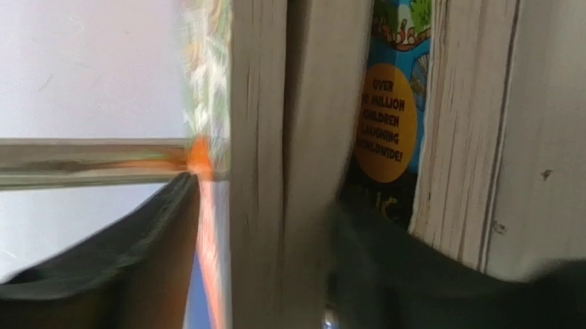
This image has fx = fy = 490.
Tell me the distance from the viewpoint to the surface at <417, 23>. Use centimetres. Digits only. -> 13.1
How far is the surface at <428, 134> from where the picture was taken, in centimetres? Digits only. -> 13.6
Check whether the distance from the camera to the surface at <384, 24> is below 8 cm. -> no
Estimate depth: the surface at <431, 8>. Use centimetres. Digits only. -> 12.8
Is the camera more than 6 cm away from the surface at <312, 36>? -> yes
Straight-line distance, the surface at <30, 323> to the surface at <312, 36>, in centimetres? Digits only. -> 8.9
